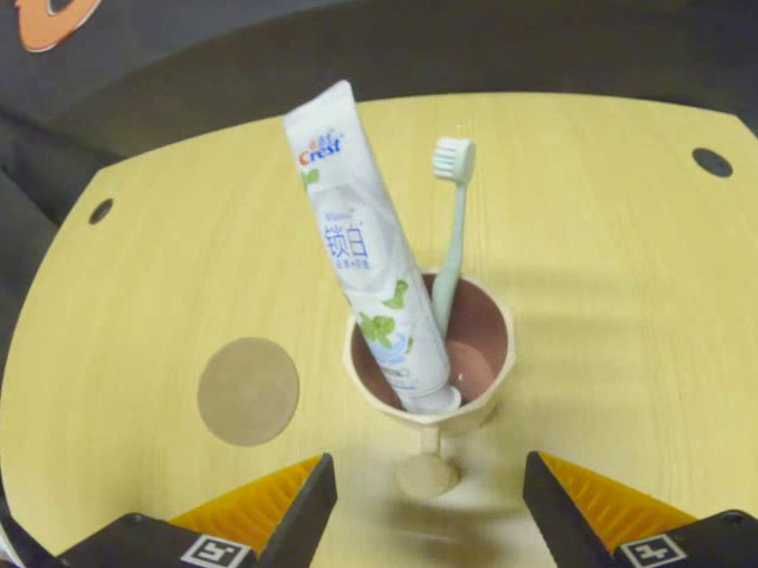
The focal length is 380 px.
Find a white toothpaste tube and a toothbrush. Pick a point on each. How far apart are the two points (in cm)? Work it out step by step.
White toothpaste tube: at (367, 249), depth ≈ 13.8 cm
Toothbrush: at (453, 151), depth ≈ 14.3 cm
Offset in the image plane ≈ 5.7 cm
Depth offset = 14.3 − 13.8 = 0.5 cm
Distance = √(offset in the image plane² + depth offset²) = √(5.7² + 0.5²) = 5.7 cm
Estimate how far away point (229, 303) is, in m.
0.29
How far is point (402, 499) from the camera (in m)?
0.21
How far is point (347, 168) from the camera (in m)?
0.13
